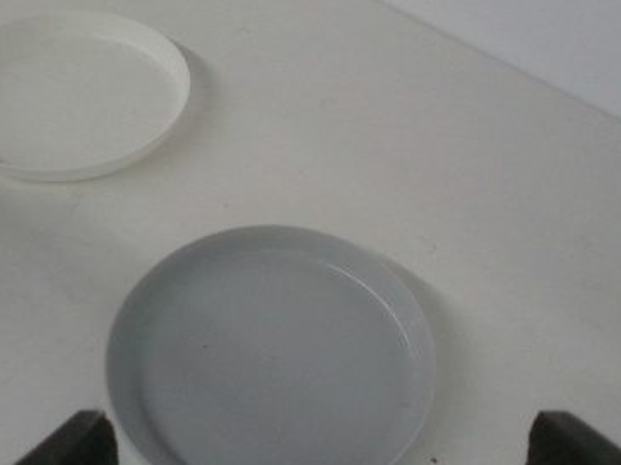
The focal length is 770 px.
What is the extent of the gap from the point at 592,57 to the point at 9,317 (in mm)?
471

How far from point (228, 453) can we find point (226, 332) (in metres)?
0.077

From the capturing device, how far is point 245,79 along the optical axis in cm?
61.1

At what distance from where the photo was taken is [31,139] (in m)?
0.554

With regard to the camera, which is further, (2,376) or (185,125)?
(185,125)

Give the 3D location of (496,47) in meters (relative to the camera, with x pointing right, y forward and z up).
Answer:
(0.153, 0.652, 0.152)

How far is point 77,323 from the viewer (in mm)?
454

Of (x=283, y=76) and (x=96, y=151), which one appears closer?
(x=96, y=151)

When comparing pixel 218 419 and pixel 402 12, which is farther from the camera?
pixel 402 12

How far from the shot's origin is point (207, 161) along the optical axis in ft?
1.803

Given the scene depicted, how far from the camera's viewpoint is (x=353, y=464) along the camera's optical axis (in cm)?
40.4

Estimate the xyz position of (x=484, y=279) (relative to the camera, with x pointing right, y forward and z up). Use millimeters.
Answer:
(111, 496, -30)

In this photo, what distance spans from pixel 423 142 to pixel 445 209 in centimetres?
6.6

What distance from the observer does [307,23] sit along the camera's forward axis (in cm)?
66.5

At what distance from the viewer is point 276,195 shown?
20.92 inches

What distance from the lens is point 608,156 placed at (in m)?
0.579

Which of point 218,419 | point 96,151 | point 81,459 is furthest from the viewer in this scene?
point 96,151

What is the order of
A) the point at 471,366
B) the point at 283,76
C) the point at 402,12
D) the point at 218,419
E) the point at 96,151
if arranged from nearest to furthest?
the point at 218,419
the point at 471,366
the point at 96,151
the point at 283,76
the point at 402,12

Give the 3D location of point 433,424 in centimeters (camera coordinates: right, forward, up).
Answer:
(6.8, 42.7, -10.6)

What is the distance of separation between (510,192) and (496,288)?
87 mm

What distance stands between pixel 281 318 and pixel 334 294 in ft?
0.124

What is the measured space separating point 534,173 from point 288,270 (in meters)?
0.200

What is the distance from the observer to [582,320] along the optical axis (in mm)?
480
